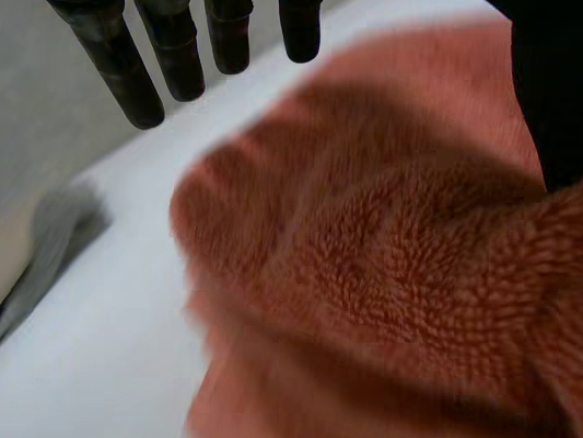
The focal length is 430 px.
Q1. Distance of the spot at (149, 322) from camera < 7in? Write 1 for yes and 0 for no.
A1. 0

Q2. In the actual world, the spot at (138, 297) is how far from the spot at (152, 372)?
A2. 6.7cm.

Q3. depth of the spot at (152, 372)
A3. 19.1cm.

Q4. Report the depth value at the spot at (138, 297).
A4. 24.8cm.

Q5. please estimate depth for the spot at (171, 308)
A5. 22.4cm.

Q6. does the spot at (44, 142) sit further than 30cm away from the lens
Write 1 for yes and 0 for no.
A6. 1

